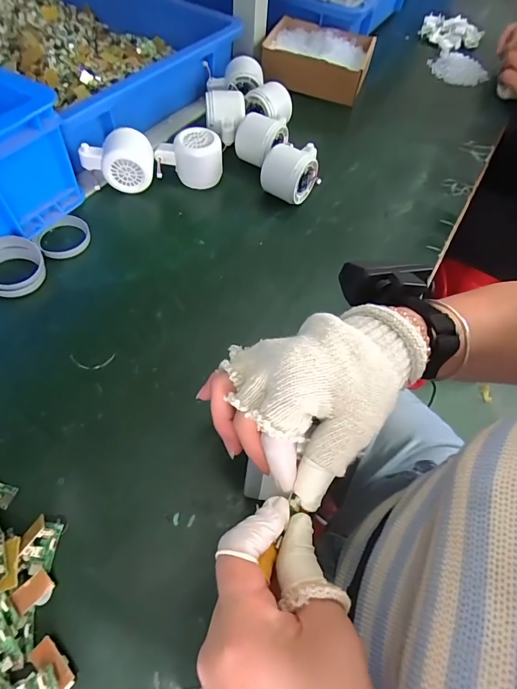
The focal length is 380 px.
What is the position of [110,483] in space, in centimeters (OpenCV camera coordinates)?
(-11.7, 11.0, 30.2)

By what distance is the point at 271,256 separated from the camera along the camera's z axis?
0.45 metres

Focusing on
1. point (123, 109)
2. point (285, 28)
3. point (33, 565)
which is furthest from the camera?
point (285, 28)

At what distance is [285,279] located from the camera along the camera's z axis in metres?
0.44

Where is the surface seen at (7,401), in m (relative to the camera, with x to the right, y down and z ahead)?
(-0.221, 0.050, 0.337)

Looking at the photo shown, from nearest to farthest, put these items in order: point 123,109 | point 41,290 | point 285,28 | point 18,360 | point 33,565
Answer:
point 33,565 → point 18,360 → point 41,290 → point 123,109 → point 285,28

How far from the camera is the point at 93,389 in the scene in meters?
0.35

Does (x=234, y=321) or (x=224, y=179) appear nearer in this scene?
(x=234, y=321)

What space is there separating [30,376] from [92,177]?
0.919 ft

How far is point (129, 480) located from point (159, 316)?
0.16 metres

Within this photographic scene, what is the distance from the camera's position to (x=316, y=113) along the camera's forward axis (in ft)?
2.10

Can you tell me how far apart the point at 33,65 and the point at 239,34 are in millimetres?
318

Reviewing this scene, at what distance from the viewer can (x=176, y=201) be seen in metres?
0.50

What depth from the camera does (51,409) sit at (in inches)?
13.23

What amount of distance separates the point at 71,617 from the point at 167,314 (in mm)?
257

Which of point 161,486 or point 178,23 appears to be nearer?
point 161,486

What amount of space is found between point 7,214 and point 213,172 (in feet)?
0.77

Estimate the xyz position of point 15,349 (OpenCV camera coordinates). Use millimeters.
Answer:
(-232, 4, 364)

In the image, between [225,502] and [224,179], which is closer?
[225,502]

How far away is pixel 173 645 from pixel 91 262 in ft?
1.20

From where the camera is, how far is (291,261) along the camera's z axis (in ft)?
1.48

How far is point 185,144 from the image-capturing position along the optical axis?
1.555ft

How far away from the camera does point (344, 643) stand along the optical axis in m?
0.17
